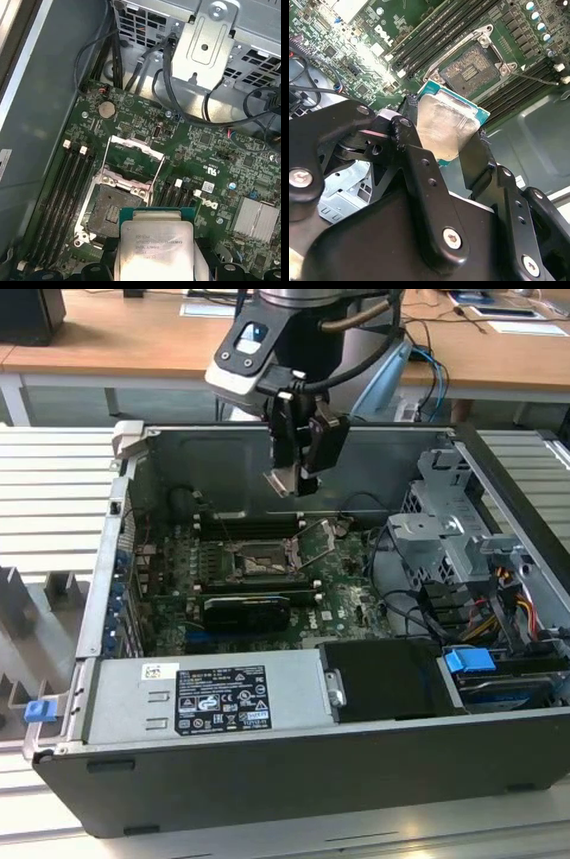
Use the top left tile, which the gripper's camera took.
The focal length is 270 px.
Query: What's the length of the vector from the cpu located at (155, 256) to the surface at (54, 211)? Roughly is fine.
Result: The cpu located at (155, 256) and the surface at (54, 211) sit about 0.20 m from each other.
Query: Is it the case that the cover located at (138, 147) lies farther from the camera than the cpu located at (155, 256)? Answer yes or no.
Result: Yes
Query: So how far away from us is the surface at (274, 61) in this picture? Roughly is fine.
Result: The surface at (274, 61) lies at roughly 0.26 m from the camera.
Query: Compute the depth of the surface at (44, 122) in camera coordinates. Roughly is fine.
Result: The distance from the camera to the surface at (44, 122) is 0.26 m.
Query: I want to know how far the cover located at (138, 147) is from the surface at (134, 171). Roughly is fine.
Result: As the crow flies, the cover located at (138, 147) to the surface at (134, 171) is 0.03 m.
Query: How far from the camera would you say the surface at (134, 171) is? Roughly is fine.
Result: In this image, the depth of the surface at (134, 171) is roughly 0.32 m.
